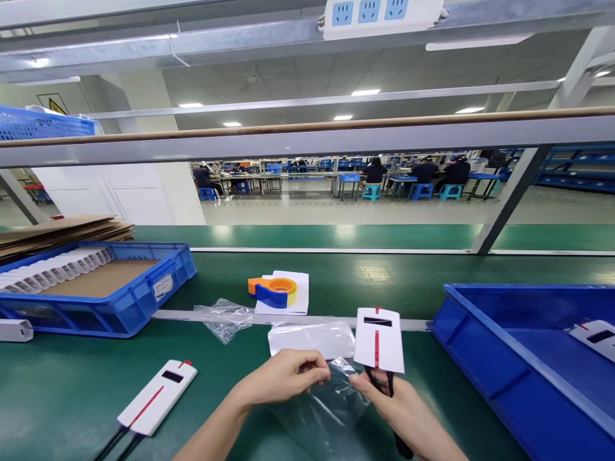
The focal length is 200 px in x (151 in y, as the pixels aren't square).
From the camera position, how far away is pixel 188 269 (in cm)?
68.0

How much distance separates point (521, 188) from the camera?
0.830 metres

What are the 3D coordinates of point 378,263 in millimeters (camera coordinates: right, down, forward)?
(323, 205, 1005)

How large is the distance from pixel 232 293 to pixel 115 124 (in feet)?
6.539

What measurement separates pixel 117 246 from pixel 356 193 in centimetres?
503.7

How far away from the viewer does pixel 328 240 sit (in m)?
5.338

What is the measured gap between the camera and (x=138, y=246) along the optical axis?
26.46 inches

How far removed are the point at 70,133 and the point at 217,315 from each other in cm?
74.5

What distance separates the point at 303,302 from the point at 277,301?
8.0cm

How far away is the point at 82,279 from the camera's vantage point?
551mm

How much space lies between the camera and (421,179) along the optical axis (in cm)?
506.1

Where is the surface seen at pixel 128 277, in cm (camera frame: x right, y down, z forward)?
(-59.2, 20.7, 59.1)

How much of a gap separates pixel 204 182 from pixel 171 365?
5.513 m

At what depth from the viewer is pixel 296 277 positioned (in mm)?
699

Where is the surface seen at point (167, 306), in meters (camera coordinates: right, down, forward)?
(-0.495, 0.357, 0.652)

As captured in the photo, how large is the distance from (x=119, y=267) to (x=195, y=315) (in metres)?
0.424

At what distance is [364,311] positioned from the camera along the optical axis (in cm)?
40.7

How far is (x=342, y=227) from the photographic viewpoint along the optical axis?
18.215ft
